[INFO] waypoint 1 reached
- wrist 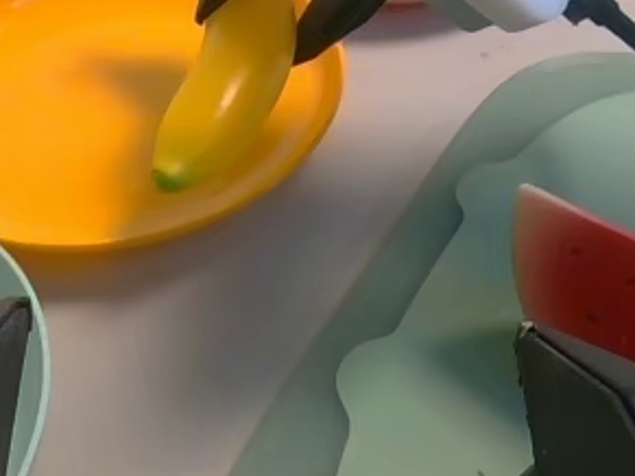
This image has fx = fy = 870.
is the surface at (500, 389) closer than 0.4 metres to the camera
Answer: Yep.
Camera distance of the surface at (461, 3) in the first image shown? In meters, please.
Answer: 0.252 metres.
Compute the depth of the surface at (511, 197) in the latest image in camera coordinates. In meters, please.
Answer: 0.331 metres.
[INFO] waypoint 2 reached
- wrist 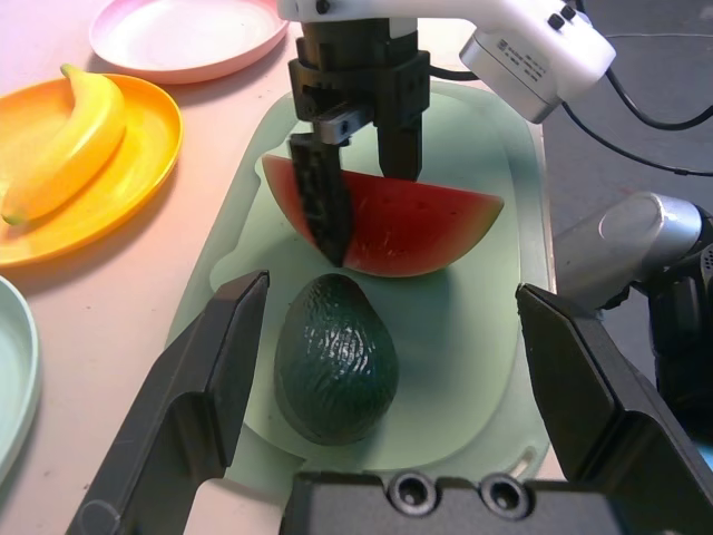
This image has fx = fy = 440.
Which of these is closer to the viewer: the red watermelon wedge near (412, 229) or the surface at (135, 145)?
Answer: The red watermelon wedge near (412, 229).
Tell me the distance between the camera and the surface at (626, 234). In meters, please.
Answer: 0.468 metres.
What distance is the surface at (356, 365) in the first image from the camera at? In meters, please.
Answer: 0.277 metres.
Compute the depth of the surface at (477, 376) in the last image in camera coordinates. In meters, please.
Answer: 0.217 metres.
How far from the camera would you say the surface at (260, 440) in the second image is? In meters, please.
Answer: 0.209 metres.
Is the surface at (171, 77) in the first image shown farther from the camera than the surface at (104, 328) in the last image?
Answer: Yep.
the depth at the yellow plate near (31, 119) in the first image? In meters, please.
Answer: 0.366 metres.
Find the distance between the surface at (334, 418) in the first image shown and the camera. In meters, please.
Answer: 0.264 metres.
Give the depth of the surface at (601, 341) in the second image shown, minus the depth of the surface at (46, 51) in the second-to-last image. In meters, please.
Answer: -0.306 metres.
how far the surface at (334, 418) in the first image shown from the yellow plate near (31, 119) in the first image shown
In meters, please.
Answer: 0.196 metres.
